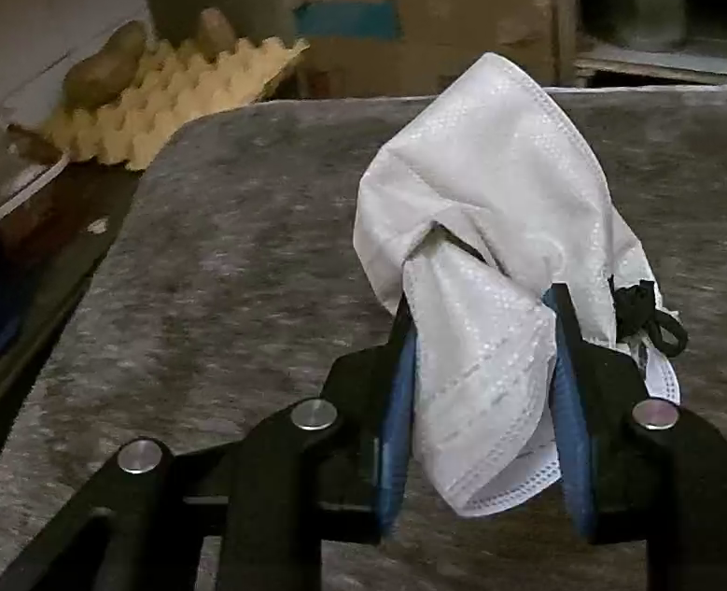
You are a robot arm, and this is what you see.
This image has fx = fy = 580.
[request] Say the depth of the spot at pixel column 179, row 243.
[reply] 34.3 cm
[request] is the spot at pixel column 623, row 450 more distant from the lens than the spot at pixel column 590, row 291
True or false?
[reply] False
[request] What depth does the camera see the spot at pixel column 538, row 257 at?
[reply] 12.3 cm
[request] From this vantage point, how far off is the spot at pixel column 151, row 42?
[reply] 79.7 cm
[request] I want to know how far the spot at pixel column 687, row 209 is from the camera.
[reply] 28.2 cm
[request] Camera distance of the spot at pixel column 310, row 40?
[reply] 72.6 cm
